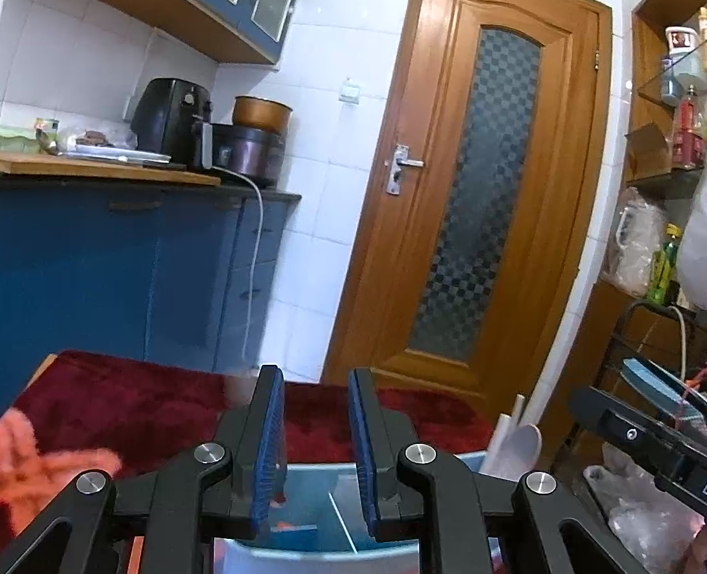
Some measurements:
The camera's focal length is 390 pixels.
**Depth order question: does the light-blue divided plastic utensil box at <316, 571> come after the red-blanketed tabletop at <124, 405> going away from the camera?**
nope

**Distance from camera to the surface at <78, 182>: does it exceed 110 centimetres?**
nope

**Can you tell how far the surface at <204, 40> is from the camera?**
117.9 centimetres

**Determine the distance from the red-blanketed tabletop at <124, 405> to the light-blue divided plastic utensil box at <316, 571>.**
28.2 centimetres

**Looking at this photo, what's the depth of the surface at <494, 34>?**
119.6 centimetres

